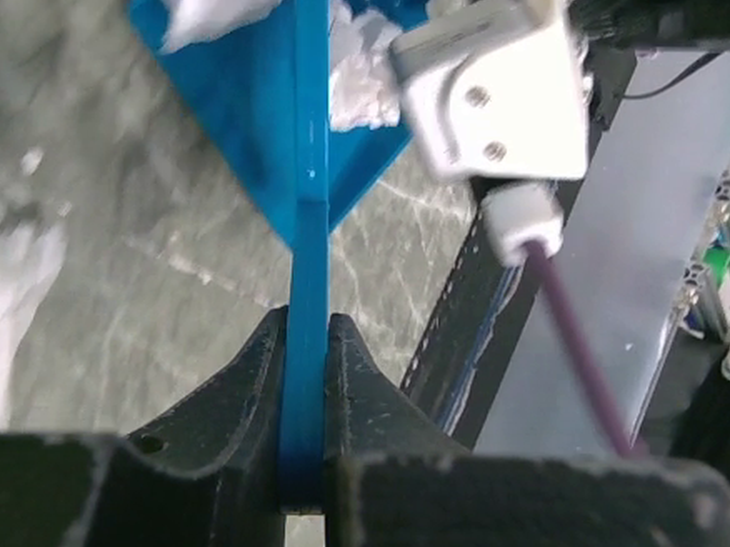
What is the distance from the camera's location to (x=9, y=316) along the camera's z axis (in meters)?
0.208

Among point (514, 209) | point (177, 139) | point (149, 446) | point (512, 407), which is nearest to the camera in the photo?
point (149, 446)

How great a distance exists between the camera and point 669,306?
801mm

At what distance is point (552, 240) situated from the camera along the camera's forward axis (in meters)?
0.190

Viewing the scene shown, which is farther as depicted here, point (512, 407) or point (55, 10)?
point (512, 407)

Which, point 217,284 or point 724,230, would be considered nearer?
point 217,284

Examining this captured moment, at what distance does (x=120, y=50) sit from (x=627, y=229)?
51.8 cm

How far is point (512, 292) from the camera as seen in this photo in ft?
1.525

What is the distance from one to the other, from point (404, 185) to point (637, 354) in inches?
20.26

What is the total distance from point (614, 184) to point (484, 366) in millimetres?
214

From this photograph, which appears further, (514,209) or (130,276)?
(130,276)

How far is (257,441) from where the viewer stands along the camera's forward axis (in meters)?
0.076

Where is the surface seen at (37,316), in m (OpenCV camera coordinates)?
(-0.110, 0.014, 0.215)

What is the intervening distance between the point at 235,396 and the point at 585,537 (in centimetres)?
6.6

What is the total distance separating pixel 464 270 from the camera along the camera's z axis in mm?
415

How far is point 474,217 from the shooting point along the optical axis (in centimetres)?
40.9

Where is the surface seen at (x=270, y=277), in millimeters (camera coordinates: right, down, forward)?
(-42, 2, 292)

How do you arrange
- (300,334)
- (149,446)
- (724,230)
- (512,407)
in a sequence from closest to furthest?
(149,446) → (300,334) → (512,407) → (724,230)

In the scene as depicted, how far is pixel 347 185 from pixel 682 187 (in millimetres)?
547

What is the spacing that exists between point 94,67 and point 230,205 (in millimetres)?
78

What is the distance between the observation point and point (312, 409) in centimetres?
9.2

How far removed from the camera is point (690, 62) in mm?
621

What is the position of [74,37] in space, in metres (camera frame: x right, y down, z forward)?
(-0.092, -0.074, 0.199)
